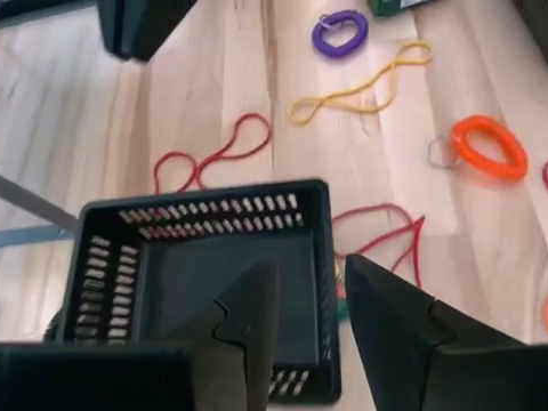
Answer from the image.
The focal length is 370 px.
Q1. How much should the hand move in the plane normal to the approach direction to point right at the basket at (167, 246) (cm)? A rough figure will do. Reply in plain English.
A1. The sideways and vertical offset from the gripper's axis to the basket at (167, 246) is 9 cm left and 6 cm down.

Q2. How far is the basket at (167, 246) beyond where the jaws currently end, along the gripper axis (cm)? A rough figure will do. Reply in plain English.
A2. About 15 cm, forward only.

